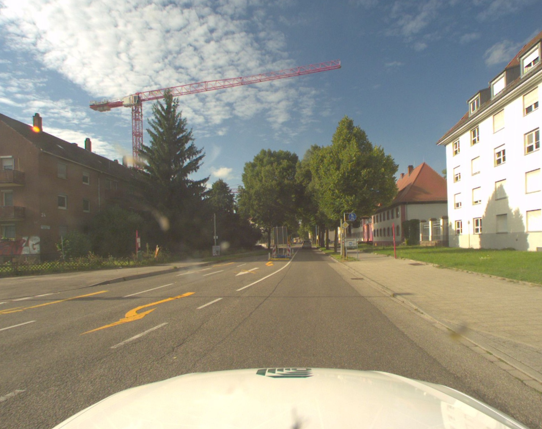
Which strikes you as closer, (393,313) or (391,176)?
(393,313)

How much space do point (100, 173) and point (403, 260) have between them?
31.2m

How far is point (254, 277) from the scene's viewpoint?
580 inches

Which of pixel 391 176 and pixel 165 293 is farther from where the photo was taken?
pixel 391 176

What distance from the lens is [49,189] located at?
29.4m

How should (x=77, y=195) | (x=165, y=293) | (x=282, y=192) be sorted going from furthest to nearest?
(x=282, y=192) > (x=77, y=195) > (x=165, y=293)

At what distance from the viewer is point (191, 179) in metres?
41.0

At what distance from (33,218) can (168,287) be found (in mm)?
22457

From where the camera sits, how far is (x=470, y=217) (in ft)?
104

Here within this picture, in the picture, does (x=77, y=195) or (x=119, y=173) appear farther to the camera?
(x=119, y=173)

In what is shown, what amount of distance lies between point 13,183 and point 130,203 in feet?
52.4

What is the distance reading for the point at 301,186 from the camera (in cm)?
5808

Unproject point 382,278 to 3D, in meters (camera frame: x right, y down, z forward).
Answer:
(4.44, 2.52, 13.06)

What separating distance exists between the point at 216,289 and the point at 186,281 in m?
2.86

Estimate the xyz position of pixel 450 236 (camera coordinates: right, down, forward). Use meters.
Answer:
(19.45, 2.40, 35.74)

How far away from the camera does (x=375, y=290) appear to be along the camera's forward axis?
10543mm

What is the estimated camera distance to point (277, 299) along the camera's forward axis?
911cm

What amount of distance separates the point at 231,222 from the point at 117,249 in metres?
28.4

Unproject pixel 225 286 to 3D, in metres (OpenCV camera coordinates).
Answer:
(-1.59, 2.54, 11.78)

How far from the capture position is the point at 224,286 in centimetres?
1194

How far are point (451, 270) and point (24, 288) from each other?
56.1 feet

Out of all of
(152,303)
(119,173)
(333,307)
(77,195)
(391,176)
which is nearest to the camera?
(333,307)

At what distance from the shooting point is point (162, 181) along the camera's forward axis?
3587 cm
